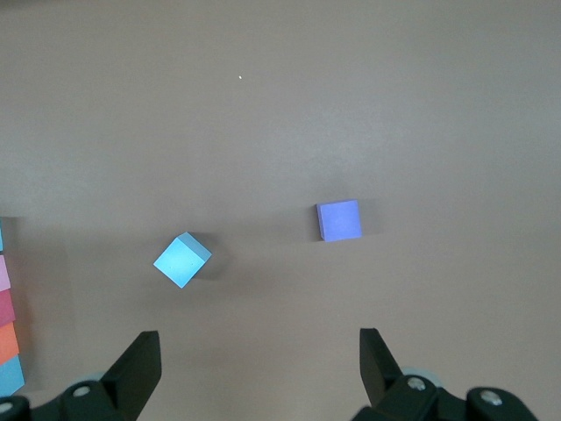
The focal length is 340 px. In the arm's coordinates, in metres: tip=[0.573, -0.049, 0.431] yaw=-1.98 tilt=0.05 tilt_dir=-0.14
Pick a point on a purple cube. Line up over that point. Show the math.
Purple cube: pixel (339, 217)
Where the gripper would land: (277, 228)
Offset right in the image ~ 0.099 m
Offset up in the image ~ 0.024 m
Image right, in the arm's axes = (cos(yaw), sin(yaw)) = (cos(-1.98), sin(-1.98)) = (-0.398, -0.917)
Image up, in the arm's axes = (-sin(yaw), cos(yaw)) = (0.917, -0.398)
Move = offset right * image right + offset up * image up = 0.099 * (-0.398, -0.917) + 0.024 * (0.917, -0.398) = (-0.017, -0.100) m
Goal = tip + move = (0.573, -0.049) + (-0.017, -0.100) = (0.556, -0.149) m
Length of the move = sqrt((-0.017)**2 + (-0.100)**2) = 0.101 m
Lined up before moving (within 0.02 m)? 0.101 >= 0.02, so no
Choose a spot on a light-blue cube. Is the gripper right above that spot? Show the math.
Light-blue cube: pixel (186, 254)
Where the gripper would land: (277, 228)
Offset right in the image ~ -0.145 m
Offset up in the image ~ -0.032 m
Image right, in the arm's axes = (cos(yaw), sin(yaw)) = (cos(-1.98), sin(-1.98)) = (-0.398, -0.917)
Image up, in the arm's axes = (-sin(yaw), cos(yaw)) = (0.917, -0.398)
Move = offset right * image right + offset up * image up = -0.145 * (-0.398, -0.917) + (-0.032) * (0.917, -0.398) = (0.028, 0.146) m
Goal = tip + move = (0.573, -0.049) + (0.028, 0.146) = (0.601, 0.097) m
Length of the move = sqrt(0.028**2 + 0.146**2) = 0.149 m
Lined up (within 0.02 m)? 0.149 >= 0.02, so no
